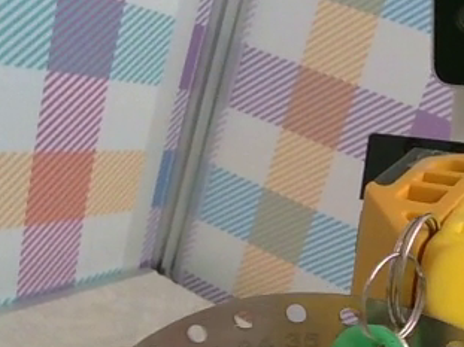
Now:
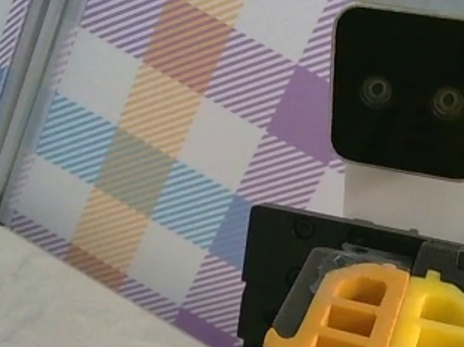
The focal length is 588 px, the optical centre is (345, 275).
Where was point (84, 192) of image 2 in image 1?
[240, 248]
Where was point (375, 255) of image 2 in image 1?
moved
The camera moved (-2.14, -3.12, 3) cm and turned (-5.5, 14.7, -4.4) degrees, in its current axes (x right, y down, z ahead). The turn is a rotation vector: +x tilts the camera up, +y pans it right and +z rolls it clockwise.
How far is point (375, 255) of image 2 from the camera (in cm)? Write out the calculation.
Match in image 1: it moved, so can't triangulate
Estimated depth ~ 15.8 cm
